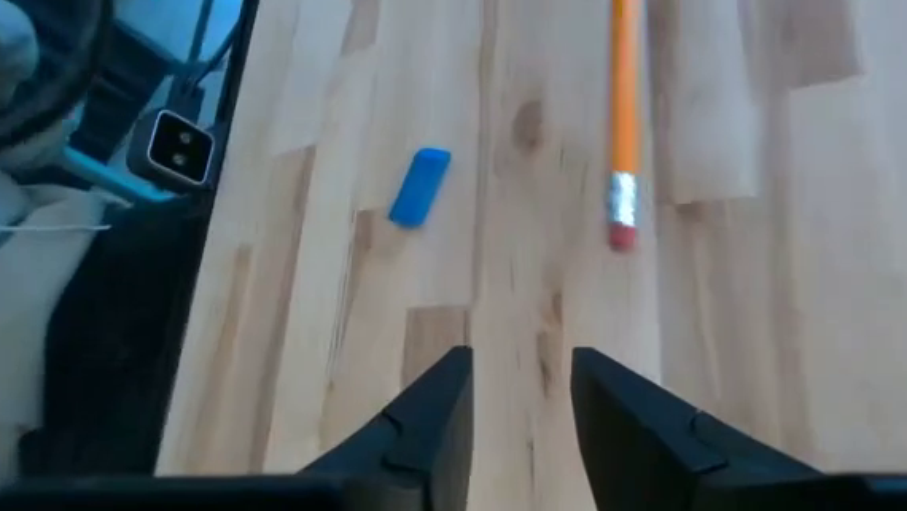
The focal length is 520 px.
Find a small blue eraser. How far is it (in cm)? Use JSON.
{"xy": [425, 175], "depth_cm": 29.4}
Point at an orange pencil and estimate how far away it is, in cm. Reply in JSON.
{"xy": [626, 136], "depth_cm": 25.3}
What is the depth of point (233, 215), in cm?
36.5
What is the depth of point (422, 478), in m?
0.06
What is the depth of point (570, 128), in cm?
26.8
